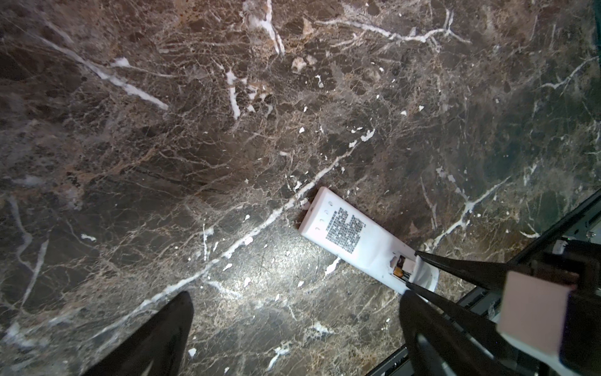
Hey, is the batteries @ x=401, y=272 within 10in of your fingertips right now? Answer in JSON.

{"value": true}

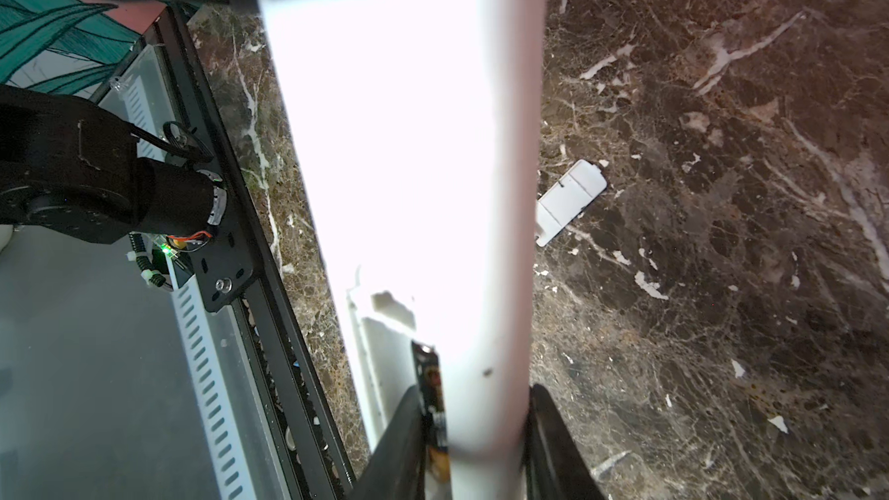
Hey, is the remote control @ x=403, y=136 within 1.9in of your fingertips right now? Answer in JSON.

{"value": false}

